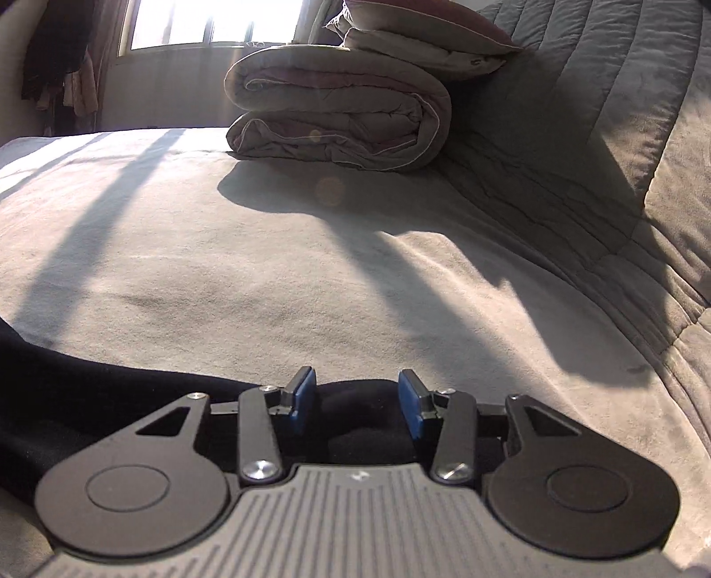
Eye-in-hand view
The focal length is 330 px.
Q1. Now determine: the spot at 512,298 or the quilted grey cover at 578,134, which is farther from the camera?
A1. the quilted grey cover at 578,134

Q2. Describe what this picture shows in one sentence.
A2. A two-fingered gripper is in front of a black cloth on a pale bed, with a folded quilt and stacked pillows at the far end beside a grey quilted surface.

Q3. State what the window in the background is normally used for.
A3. Letting in light and air

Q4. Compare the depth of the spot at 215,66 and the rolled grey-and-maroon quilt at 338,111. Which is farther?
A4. the spot at 215,66

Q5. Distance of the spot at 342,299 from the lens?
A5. 24.5 cm

